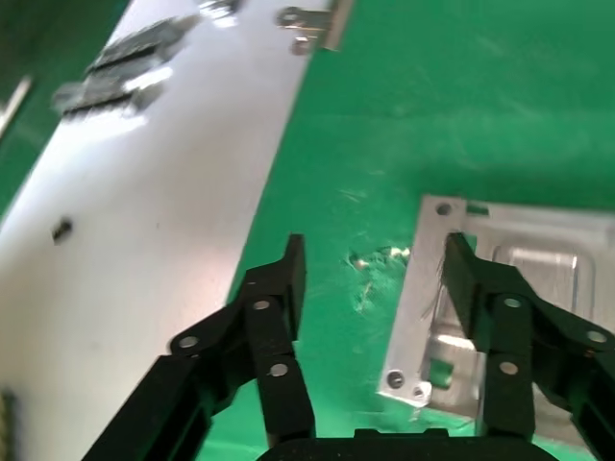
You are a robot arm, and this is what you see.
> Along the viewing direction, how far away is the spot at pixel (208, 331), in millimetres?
around 114 mm
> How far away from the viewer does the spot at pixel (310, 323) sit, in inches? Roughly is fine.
around 10 in
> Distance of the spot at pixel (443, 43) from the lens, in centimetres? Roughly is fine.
around 31 cm
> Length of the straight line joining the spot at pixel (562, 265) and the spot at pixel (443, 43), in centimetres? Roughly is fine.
around 19 cm
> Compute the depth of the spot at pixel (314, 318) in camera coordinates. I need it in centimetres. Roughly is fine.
around 26 cm
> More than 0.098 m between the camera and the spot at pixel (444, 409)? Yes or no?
yes
